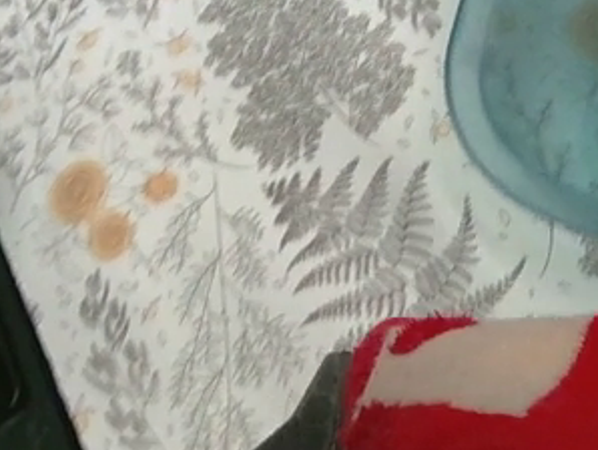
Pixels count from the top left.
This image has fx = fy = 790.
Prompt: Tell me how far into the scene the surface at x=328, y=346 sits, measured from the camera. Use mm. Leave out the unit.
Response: 376

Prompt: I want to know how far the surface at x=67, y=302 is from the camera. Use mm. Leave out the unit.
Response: 445

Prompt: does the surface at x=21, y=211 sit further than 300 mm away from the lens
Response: Yes.

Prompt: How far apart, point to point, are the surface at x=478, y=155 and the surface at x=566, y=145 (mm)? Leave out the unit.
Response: 94

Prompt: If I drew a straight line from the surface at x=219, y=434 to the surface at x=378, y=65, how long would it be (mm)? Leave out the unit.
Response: 208

